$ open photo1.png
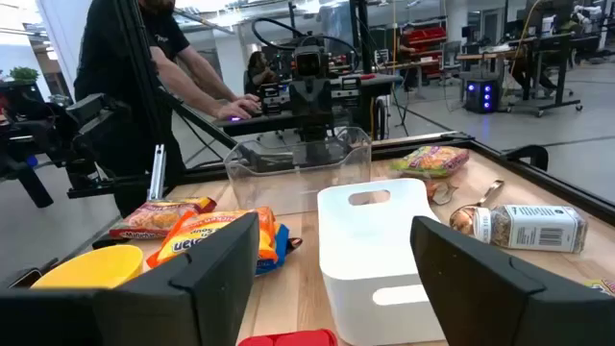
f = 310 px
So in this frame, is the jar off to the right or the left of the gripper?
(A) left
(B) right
B
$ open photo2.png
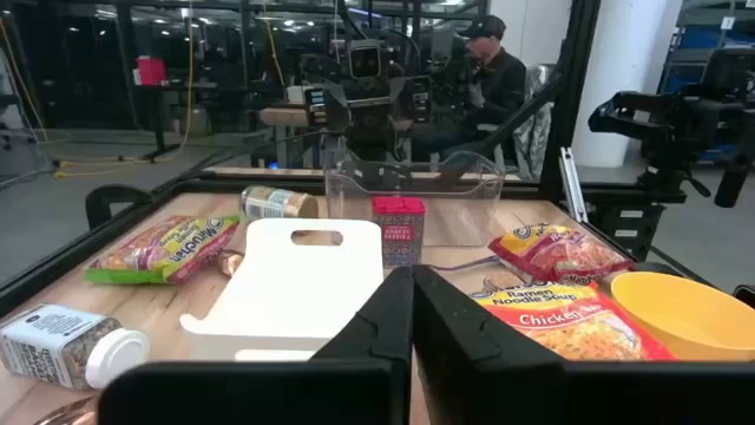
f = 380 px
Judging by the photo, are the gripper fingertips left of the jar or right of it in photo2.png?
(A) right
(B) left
A
